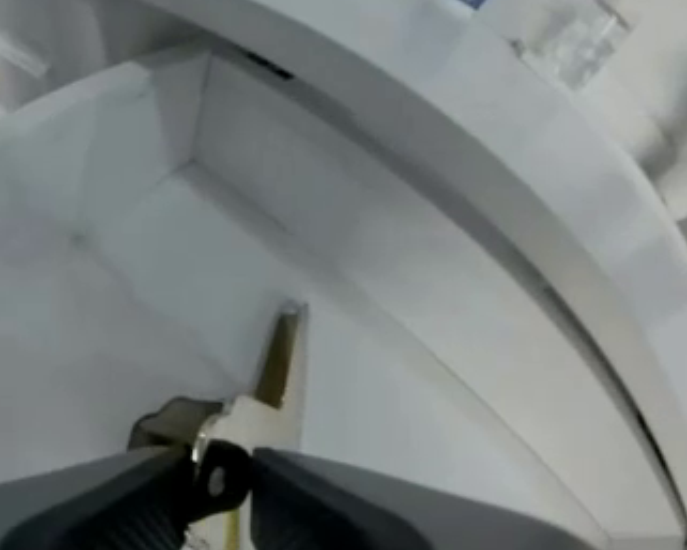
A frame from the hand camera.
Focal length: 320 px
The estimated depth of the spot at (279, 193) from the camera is 0.186m.
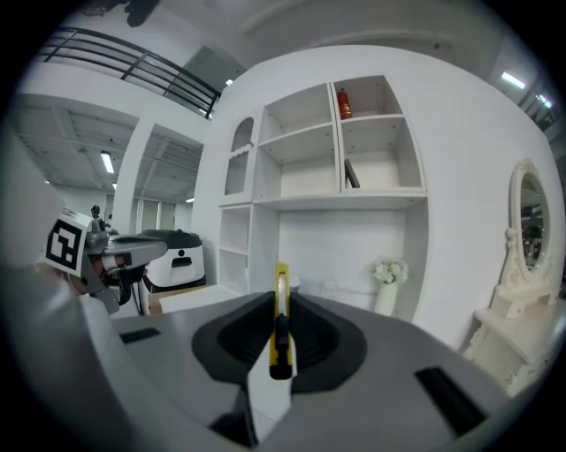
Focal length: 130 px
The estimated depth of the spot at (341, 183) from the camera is 0.430m.
